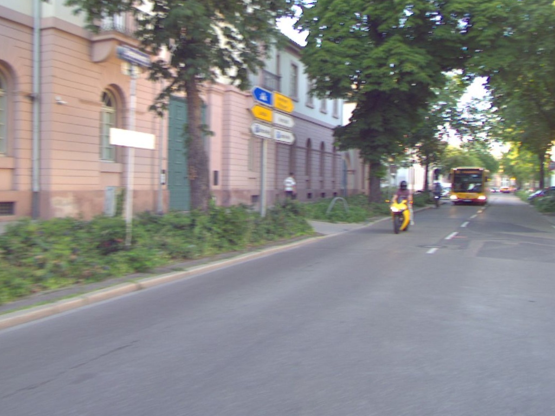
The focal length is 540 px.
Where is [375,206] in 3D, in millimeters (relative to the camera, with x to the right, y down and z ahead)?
(4730, -98, 27370)

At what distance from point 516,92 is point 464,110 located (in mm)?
14748

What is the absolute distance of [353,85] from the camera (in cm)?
2499

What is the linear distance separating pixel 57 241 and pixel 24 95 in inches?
297

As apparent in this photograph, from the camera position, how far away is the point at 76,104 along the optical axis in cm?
1492

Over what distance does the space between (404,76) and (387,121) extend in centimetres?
337

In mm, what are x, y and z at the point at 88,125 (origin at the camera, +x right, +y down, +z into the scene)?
(-5664, -2358, 15470)

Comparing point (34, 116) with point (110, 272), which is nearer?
point (110, 272)

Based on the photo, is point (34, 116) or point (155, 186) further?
point (155, 186)

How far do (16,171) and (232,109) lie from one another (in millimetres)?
12077

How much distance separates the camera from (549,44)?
22.6m

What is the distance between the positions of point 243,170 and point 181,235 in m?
14.6

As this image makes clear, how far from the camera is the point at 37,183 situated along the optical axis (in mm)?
14265

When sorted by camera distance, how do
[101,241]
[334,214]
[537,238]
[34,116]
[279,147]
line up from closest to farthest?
[101,241], [34,116], [537,238], [334,214], [279,147]

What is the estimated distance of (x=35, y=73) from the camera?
46.2ft

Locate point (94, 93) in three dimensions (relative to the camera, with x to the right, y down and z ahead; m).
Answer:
(-5.57, -3.35, 15.70)

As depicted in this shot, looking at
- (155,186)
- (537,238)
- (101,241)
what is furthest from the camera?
(155,186)

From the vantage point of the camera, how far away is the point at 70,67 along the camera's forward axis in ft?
48.0

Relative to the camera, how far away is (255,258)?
36.0ft

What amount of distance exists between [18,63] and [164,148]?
284 inches

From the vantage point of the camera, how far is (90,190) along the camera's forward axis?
1559 cm

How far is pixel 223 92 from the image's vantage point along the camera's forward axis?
79.6 feet

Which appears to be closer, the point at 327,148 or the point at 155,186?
the point at 155,186
